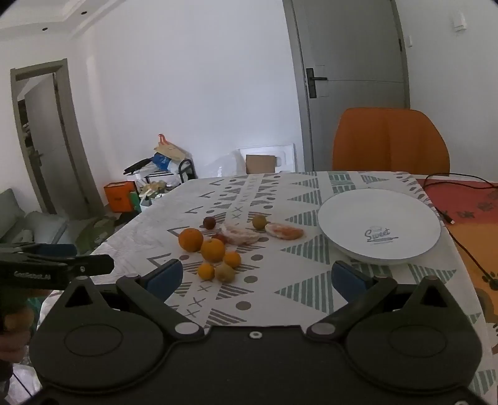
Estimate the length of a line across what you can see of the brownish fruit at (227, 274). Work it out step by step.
True size: about 2.9 cm
Edges: (216, 267), (233, 279)
Size in the image = sqrt((233 - 216)^2 + (279 - 267)^2) = 21 px
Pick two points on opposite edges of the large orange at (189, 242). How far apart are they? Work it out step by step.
True size: about 4.0 cm
Edges: (185, 250), (196, 229)
Size in the image = sqrt((196 - 185)^2 + (250 - 229)^2) = 24 px
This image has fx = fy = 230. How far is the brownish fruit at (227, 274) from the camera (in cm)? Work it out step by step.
Distance from the camera = focal length * true size / size in the image = 230 * 2.9 / 21 = 31.8 cm
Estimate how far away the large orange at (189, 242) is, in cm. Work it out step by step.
Distance from the camera = focal length * true size / size in the image = 230 * 4.0 / 24 = 38.3 cm
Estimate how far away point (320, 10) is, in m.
1.20
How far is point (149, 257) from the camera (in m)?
0.38
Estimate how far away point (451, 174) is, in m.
0.52
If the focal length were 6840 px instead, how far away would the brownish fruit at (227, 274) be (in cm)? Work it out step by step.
Distance from the camera = focal length * true size / size in the image = 6840 * 2.9 / 21 = 944.6 cm
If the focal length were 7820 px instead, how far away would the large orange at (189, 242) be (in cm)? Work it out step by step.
Distance from the camera = focal length * true size / size in the image = 7820 * 4.0 / 24 = 1303.3 cm
